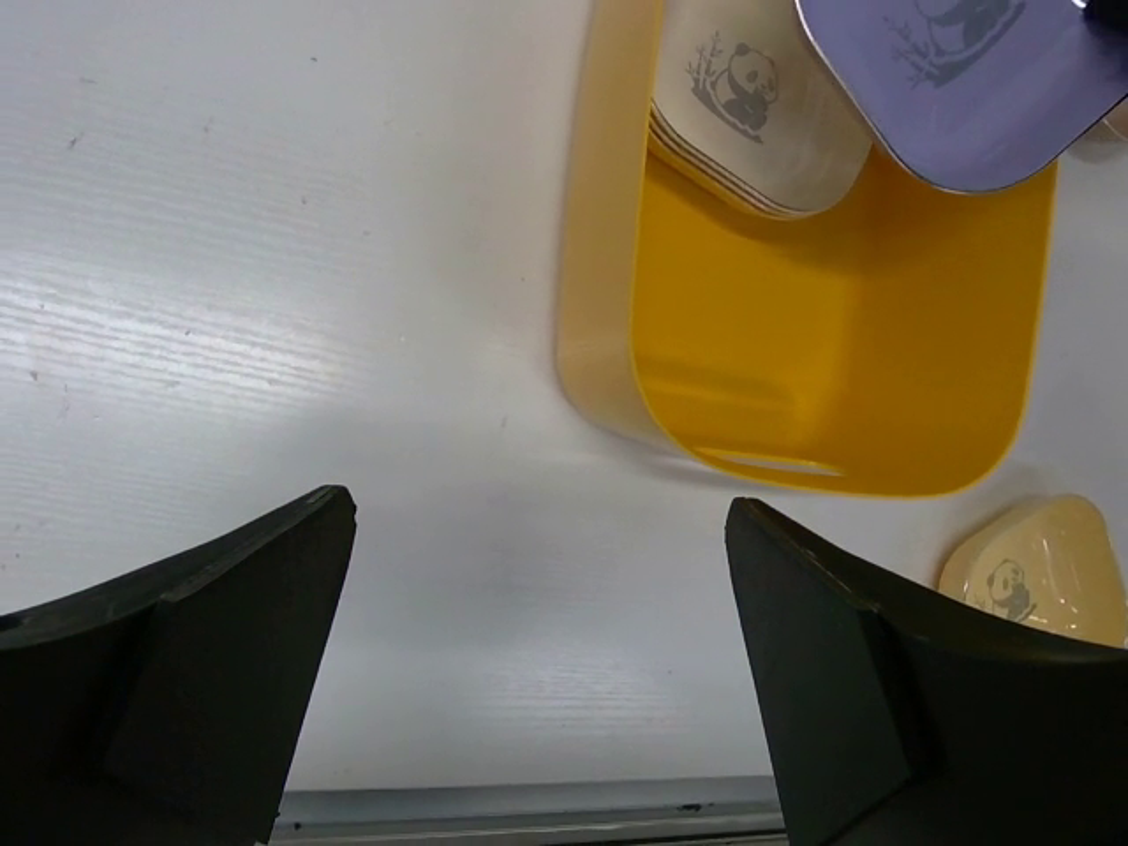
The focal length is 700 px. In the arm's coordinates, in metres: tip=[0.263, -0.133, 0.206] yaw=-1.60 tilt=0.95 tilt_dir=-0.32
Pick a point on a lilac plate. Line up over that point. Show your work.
Lilac plate: pixel (977, 89)
Where the gripper would land: (397, 468)
Gap right in the image ≈ 0.219 m
Gap up in the image ≈ 0.164 m
Image right, in the arm's axes = (cos(yaw), sin(yaw)) = (cos(-1.60), sin(-1.60)) = (-0.029, -1.000)
Image up, in the arm's axes = (-sin(yaw), cos(yaw)) = (1.000, -0.029)
Move = gap right × image right + gap up × image up = 0.219 × (-0.029, -1.000) + 0.164 × (1.000, -0.029) = (0.158, -0.224) m
Goal = tip + move = (0.263, -0.133) + (0.158, -0.224) = (0.421, -0.357) m
Length of the move = √(0.158² + (-0.224)²) = 0.274 m
Lined up before the move (within 0.02 m)? 0.274 ≥ 0.02, so no
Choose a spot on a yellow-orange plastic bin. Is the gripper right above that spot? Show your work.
Yellow-orange plastic bin: pixel (843, 351)
Where the gripper would land: (397, 468)
Gap right in the image ≈ 0.255 m
Gap up in the image ≈ 0.067 m
Image right, in the arm's axes = (cos(yaw), sin(yaw)) = (cos(-1.60), sin(-1.60)) = (-0.029, -1.000)
Image up, in the arm's axes = (-sin(yaw), cos(yaw)) = (1.000, -0.029)
Move = gap right × image right + gap up × image up = 0.255 × (-0.029, -1.000) + 0.067 × (1.000, -0.029) = (0.060, -0.257) m
Goal = tip + move = (0.263, -0.133) + (0.060, -0.257) = (0.323, -0.390) m
Length of the move = √(0.060² + (-0.257)²) = 0.264 m
Lined up (within 0.02 m)? 0.264 ≥ 0.02, so no
